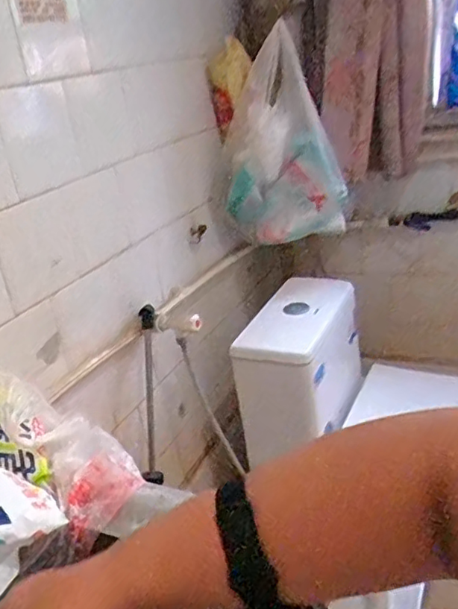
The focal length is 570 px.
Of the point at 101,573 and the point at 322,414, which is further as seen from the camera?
the point at 322,414

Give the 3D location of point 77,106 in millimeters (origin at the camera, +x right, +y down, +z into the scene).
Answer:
(-226, -295, 858)

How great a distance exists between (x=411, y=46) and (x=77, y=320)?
70.6cm

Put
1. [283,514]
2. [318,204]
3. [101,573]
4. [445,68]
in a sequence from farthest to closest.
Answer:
[318,204] > [445,68] > [283,514] > [101,573]

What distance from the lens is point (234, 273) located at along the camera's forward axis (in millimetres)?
1270

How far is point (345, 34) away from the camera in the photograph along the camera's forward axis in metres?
1.005

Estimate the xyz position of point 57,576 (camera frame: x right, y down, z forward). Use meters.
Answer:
(-0.109, 0.173, 0.354)

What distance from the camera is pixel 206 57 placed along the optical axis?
1.036 metres

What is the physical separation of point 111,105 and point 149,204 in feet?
0.643

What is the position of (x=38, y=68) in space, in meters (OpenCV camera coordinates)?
(-0.260, -0.322, 0.783)

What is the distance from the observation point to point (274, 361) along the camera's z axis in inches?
40.72

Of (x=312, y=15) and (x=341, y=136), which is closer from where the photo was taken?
(x=312, y=15)

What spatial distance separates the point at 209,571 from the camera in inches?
13.57

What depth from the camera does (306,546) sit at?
0.375 meters

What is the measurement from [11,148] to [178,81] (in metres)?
0.379

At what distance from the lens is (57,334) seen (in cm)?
88.3

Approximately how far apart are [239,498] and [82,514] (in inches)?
11.49

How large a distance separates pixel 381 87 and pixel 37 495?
888mm

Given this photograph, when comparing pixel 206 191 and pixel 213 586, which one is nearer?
pixel 213 586

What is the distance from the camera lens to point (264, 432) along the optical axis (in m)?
1.150

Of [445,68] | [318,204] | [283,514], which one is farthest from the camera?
[318,204]

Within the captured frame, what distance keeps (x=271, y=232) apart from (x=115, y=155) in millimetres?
368

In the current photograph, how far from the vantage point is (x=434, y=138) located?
1.187 m
